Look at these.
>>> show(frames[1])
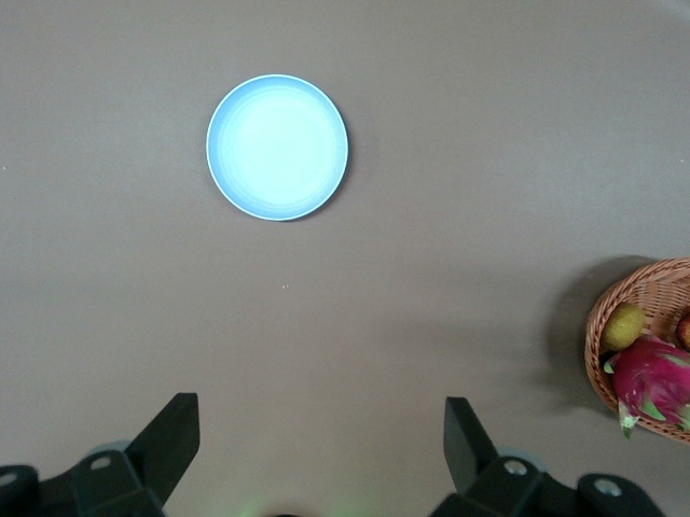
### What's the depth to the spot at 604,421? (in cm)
65.3 cm

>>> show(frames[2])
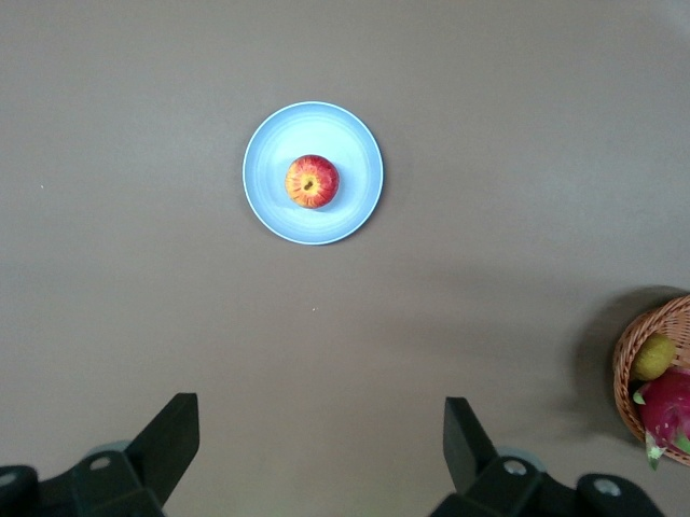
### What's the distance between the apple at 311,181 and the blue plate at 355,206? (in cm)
8.4 cm

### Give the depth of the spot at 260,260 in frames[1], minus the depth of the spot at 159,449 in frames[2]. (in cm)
51.1 cm

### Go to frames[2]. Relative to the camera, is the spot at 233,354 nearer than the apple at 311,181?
no

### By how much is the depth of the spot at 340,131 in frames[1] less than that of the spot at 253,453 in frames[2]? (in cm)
10.4 cm

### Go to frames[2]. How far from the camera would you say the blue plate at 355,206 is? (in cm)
60.5 cm

